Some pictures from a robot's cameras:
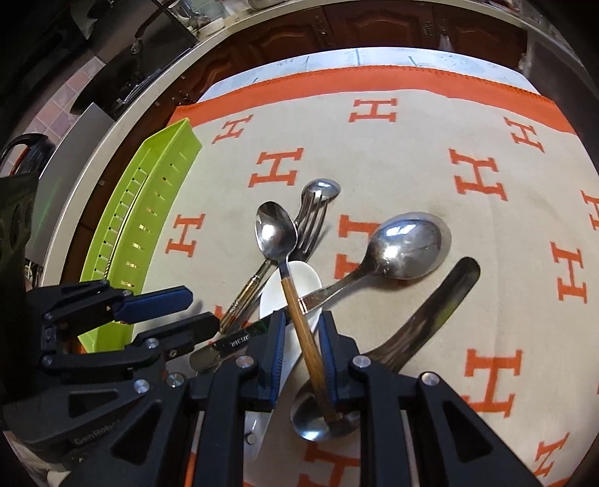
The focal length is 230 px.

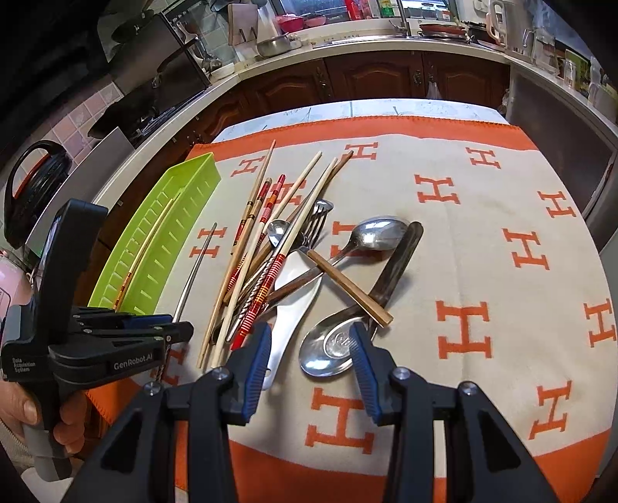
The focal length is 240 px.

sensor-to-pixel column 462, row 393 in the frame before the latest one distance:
3.5 inches
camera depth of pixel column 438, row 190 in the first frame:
5.4 inches
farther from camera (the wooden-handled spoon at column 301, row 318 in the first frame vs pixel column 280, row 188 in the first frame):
pixel column 280, row 188 in the first frame
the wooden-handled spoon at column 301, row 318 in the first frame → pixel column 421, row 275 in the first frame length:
2.8 inches
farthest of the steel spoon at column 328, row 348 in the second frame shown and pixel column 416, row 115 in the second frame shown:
pixel column 416, row 115 in the second frame shown
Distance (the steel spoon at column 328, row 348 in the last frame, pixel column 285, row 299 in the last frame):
2.2 inches
